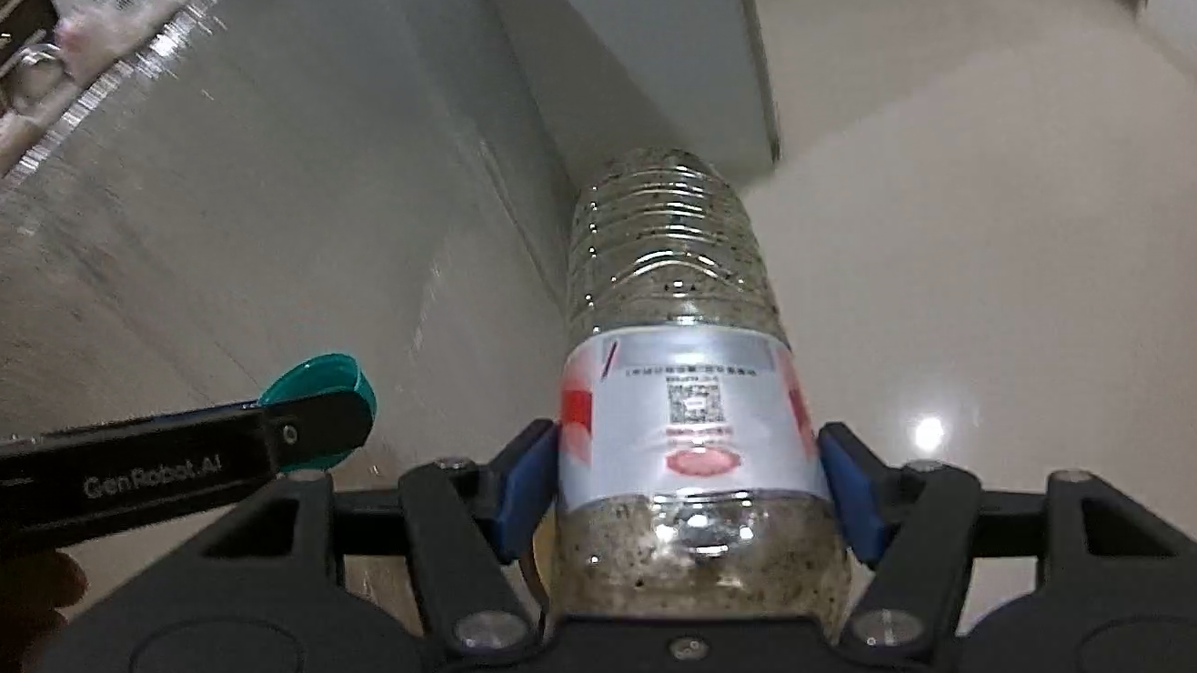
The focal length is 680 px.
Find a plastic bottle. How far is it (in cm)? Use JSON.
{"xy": [692, 487], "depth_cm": 10.4}
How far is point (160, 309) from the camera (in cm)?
31.4
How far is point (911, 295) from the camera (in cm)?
101.2
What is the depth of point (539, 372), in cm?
89.2
